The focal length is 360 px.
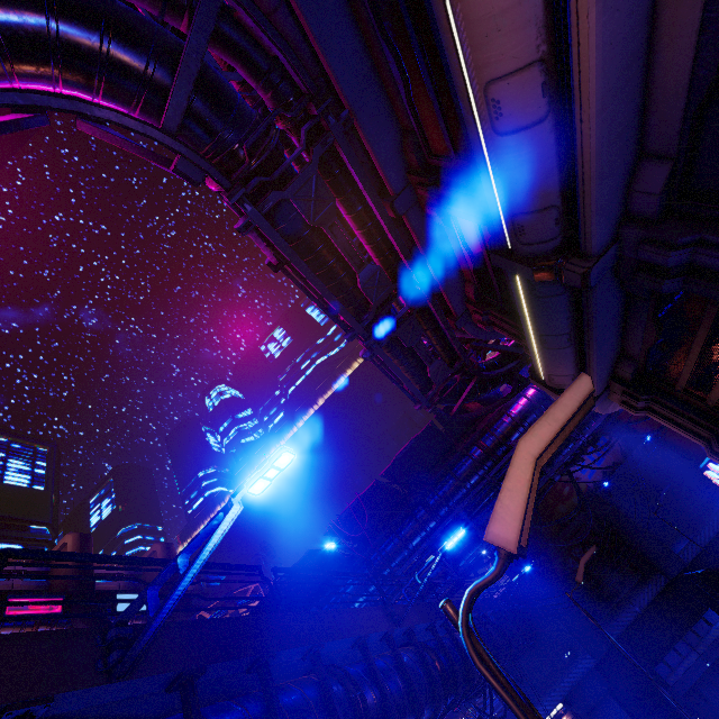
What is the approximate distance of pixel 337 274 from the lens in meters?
8.87

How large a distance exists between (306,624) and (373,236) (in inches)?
343

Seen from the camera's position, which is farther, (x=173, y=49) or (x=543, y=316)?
(x=543, y=316)

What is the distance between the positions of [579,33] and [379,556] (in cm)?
2393

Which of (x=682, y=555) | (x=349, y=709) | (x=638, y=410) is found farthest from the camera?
(x=682, y=555)

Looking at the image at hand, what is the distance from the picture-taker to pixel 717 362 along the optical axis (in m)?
6.37

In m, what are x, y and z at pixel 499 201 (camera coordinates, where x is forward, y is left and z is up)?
(5.21, -2.03, 2.29)

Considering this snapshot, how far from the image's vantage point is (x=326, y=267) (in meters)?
8.62

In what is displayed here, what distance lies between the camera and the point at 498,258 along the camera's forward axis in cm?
625

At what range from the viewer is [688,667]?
21375 mm

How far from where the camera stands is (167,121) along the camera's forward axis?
17.4ft

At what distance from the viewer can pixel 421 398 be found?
12891 millimetres

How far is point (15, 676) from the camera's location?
3607 mm

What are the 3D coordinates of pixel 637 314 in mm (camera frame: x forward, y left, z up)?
(6684, -5169, 846)

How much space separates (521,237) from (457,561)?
19560 millimetres

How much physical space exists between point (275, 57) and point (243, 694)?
35.4 feet

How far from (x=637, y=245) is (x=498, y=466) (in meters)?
18.1

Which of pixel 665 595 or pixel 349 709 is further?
pixel 665 595

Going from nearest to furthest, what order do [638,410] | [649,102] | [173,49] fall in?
[649,102], [173,49], [638,410]

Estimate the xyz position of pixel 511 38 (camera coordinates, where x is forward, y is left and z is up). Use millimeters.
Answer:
(3416, -1446, 3048)

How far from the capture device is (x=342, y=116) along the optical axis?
664 centimetres

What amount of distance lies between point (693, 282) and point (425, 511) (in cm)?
1971

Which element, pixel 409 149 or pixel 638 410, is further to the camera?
pixel 638 410
